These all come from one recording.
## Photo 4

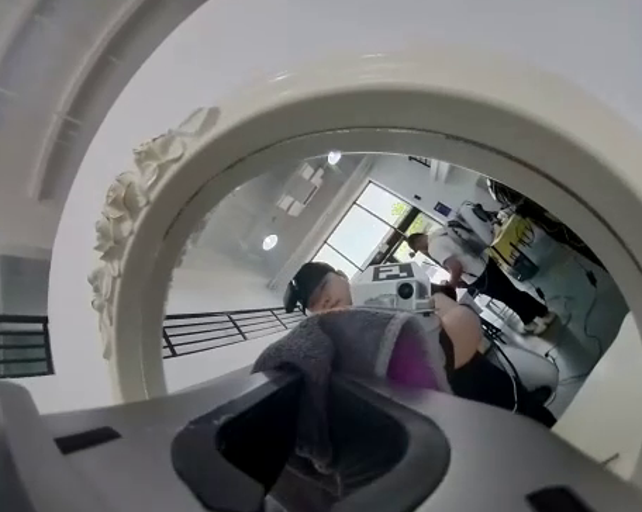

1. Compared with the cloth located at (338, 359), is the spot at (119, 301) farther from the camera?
Yes
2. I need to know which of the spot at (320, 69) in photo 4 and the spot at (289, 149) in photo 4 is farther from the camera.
The spot at (289, 149) in photo 4
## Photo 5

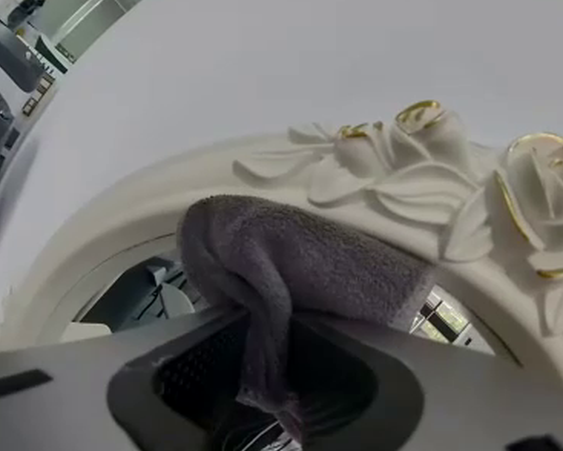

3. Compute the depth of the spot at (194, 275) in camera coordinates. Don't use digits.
Eleven centimetres
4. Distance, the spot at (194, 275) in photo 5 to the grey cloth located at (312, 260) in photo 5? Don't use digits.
Six centimetres
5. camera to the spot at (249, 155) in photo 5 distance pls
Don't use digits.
Twelve centimetres
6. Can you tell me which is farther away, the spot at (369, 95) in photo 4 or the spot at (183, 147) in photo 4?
The spot at (183, 147) in photo 4
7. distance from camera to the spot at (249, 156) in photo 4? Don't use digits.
Sixteen centimetres
